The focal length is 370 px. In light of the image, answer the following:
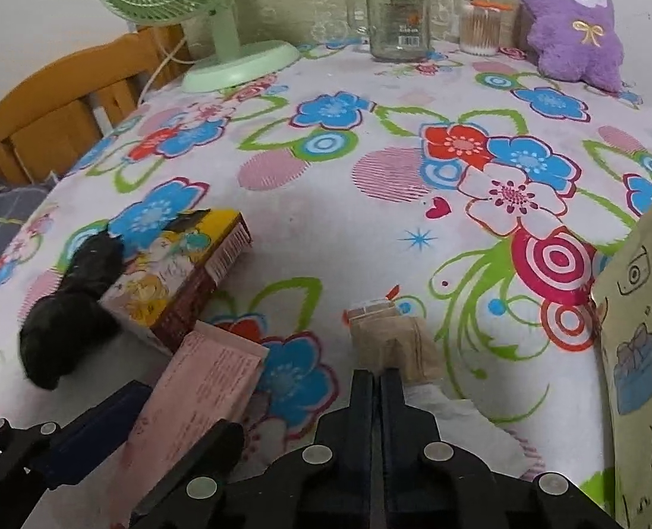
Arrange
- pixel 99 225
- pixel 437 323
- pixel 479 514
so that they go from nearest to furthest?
pixel 479 514, pixel 437 323, pixel 99 225

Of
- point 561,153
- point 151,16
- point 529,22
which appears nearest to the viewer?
point 561,153

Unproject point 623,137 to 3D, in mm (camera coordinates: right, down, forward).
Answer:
(270, -127, 242)

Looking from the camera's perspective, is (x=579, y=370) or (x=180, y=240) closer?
(x=579, y=370)

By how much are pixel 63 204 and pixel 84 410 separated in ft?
0.82

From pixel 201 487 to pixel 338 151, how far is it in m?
0.23

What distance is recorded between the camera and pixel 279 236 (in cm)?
20.3

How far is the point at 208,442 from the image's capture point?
0.10 meters

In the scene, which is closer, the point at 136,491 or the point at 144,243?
the point at 136,491

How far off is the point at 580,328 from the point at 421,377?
8.1 centimetres

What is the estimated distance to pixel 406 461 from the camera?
0.242 feet

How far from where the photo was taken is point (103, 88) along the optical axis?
0.59 m

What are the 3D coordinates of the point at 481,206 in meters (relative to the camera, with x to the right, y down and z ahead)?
(0.089, -0.035, 0.196)

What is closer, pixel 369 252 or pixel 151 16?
pixel 369 252

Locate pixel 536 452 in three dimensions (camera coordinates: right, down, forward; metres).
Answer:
(0.076, 0.069, 0.104)

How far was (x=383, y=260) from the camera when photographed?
0.18 meters

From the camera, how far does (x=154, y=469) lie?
10.7cm

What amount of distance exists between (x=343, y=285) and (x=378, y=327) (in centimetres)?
5.0

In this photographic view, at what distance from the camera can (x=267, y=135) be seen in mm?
294

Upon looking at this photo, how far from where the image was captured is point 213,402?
0.404 ft

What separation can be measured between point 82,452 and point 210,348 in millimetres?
68

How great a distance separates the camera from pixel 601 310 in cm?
11.9

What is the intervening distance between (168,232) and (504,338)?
0.17 meters
